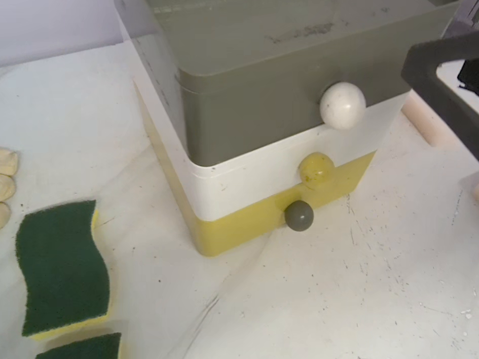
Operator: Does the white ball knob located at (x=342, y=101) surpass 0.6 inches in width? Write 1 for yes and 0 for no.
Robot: 1
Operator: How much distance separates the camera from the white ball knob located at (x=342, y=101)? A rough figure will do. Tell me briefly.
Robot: Roughly 8 inches from the viewpoint.
